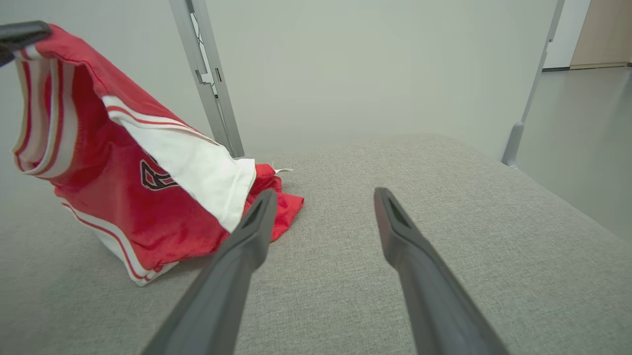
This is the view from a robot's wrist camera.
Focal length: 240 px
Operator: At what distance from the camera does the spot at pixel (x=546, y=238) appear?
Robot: around 24.4 cm
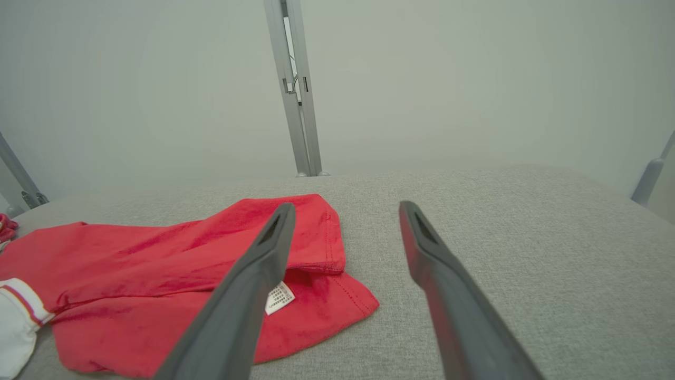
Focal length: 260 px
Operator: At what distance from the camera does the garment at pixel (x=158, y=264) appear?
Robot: around 24.0 cm
